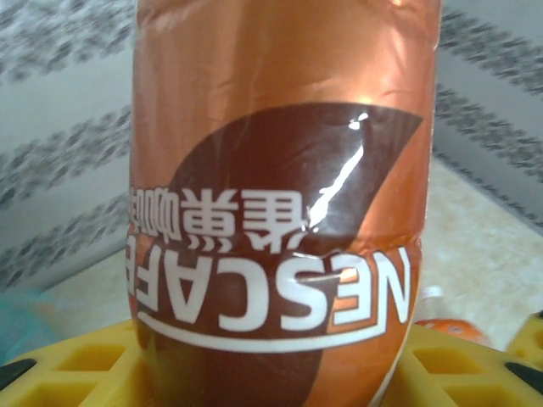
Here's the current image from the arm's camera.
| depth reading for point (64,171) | 15.9 inches. |
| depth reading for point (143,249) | 2.6 inches. |
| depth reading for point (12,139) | 13.5 inches. |
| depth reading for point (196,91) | 2.4 inches. |
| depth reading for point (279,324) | 2.1 inches. |
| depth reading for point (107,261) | 21.0 inches. |
